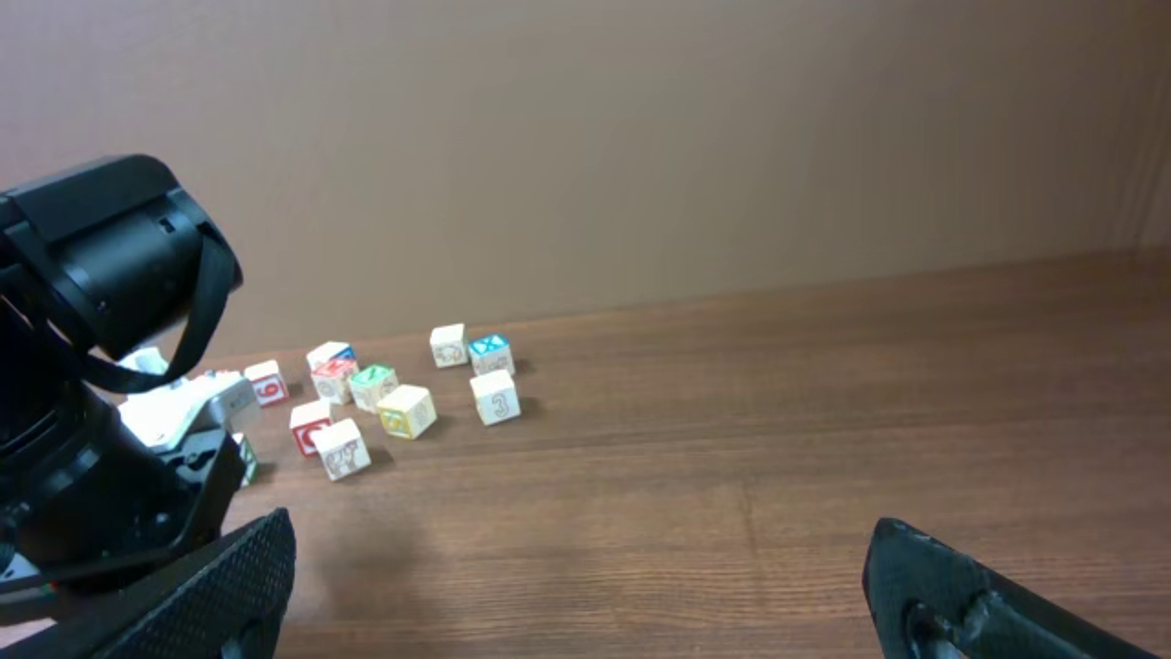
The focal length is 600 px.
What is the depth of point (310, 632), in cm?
31.5
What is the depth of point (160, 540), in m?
0.23
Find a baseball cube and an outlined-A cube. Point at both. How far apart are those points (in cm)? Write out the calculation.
Baseball cube: pixel (405, 409), depth ≈ 45.9 cm
Outlined-A cube: pixel (372, 383), depth ≈ 50.3 cm
Difference in the image plane ≈ 4.4 cm
Depth difference = 50.3 - 45.9 = 4.4 cm
Straight-line distance = √(difference in the image plane² + depth difference²) = √(4.4² + 4.4²) = 6.2 cm
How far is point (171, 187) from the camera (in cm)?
24.2
